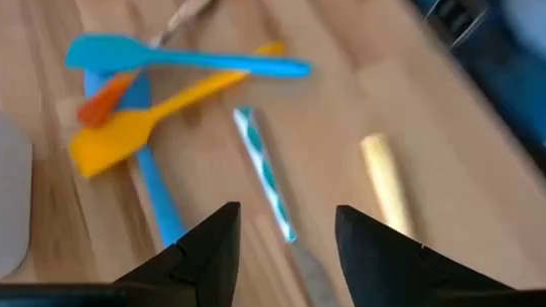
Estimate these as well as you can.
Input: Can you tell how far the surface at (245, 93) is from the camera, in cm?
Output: 29.7 centimetres
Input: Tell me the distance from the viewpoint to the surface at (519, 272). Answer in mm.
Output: 252 millimetres
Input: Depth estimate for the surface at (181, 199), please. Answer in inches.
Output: 10.2 inches
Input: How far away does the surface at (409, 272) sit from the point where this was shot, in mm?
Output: 63 millimetres
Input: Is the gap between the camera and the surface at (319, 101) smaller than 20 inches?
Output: yes
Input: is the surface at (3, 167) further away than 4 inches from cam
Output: yes
